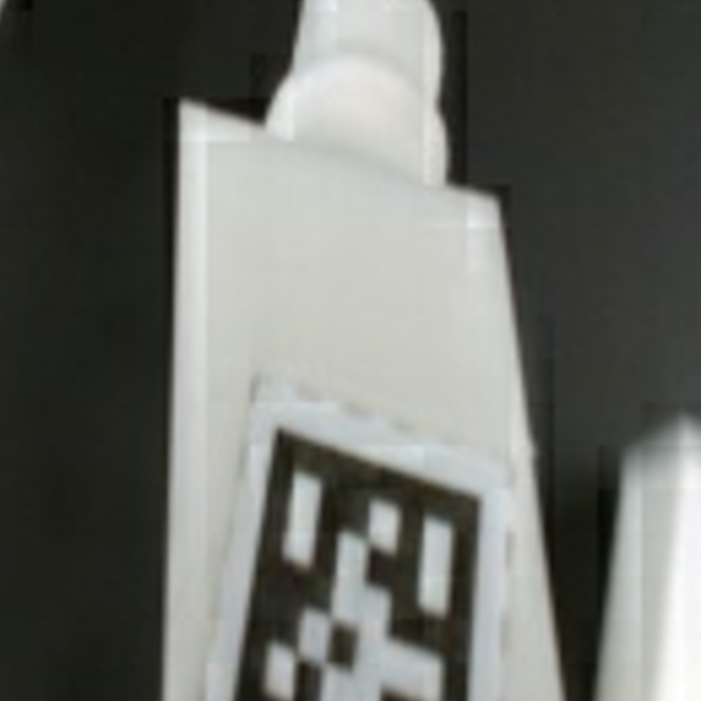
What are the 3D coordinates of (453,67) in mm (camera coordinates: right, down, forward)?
(27, -41, 225)

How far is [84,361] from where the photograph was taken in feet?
0.671

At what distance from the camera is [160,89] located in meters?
0.215

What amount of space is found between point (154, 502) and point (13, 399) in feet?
0.121

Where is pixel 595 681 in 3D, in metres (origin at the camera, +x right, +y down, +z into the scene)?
(0.058, 0.045, 0.208)

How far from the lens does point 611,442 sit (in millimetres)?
217

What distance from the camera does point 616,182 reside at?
22.5 centimetres

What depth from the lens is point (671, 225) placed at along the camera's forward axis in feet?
0.740

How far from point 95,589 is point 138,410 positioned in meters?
0.026

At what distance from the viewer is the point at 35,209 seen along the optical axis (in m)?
0.208

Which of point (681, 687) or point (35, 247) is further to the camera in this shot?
point (35, 247)

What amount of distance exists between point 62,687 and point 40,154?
73 mm

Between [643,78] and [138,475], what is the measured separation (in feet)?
0.464

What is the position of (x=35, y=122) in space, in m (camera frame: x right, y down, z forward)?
(-0.078, -0.032, 0.211)

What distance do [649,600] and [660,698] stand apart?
0.013 metres

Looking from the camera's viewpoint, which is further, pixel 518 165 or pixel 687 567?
pixel 518 165

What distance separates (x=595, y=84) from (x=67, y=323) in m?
0.138

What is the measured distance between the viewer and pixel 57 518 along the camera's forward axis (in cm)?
20.0

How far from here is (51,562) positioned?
0.198m

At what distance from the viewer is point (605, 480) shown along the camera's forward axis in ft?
0.706
